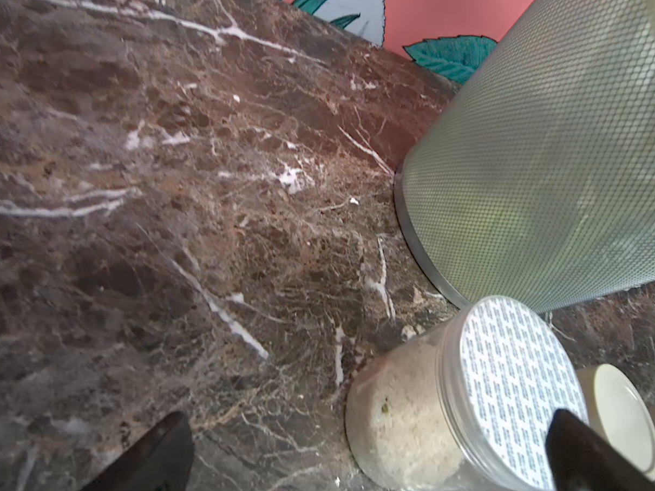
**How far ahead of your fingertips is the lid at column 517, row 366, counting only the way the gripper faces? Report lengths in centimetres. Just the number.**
7

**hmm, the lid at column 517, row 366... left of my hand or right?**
right

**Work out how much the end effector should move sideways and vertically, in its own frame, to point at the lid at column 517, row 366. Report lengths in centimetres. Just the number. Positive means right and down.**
7, 5

